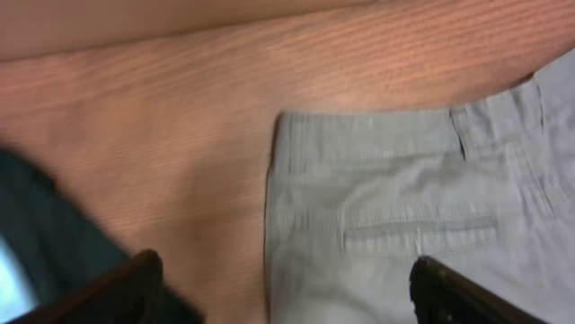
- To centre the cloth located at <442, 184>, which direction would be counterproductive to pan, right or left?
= left
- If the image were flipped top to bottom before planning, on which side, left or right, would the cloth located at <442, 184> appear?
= right
